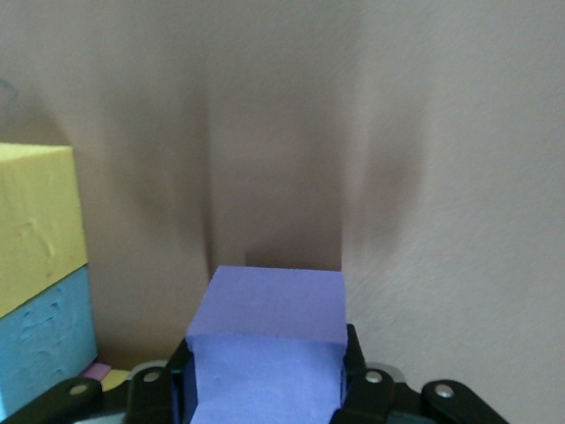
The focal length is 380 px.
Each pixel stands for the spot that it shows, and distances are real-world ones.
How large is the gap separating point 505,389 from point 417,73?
0.526 feet

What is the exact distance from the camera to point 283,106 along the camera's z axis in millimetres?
165

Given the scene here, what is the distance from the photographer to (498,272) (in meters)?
0.170

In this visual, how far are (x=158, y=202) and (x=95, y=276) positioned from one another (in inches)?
2.33

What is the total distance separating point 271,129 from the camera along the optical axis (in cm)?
16.9

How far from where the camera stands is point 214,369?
136 mm

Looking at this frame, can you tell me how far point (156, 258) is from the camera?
19.8 cm

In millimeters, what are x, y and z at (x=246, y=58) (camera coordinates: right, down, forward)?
(-15, -65, 162)

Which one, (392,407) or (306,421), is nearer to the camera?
(392,407)

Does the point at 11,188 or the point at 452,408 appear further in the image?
the point at 11,188

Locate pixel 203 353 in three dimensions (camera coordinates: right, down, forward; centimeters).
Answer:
(-2.8, 5.0, 13.5)

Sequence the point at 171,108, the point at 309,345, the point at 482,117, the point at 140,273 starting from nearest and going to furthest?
the point at 309,345 → the point at 482,117 → the point at 171,108 → the point at 140,273

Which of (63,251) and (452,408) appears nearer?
(452,408)

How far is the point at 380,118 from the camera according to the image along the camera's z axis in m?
0.160

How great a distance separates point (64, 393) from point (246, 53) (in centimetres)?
13.8

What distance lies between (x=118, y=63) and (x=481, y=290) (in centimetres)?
19.6

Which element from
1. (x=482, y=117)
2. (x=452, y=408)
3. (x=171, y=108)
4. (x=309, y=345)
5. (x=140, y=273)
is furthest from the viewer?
(x=140, y=273)

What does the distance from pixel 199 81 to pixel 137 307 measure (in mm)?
124

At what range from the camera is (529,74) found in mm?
145

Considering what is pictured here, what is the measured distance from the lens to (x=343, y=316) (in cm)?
14.4

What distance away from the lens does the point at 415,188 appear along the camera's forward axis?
0.166 m

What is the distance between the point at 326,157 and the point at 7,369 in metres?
0.164

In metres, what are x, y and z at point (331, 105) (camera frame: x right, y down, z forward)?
(0.021, -0.046, 0.162)
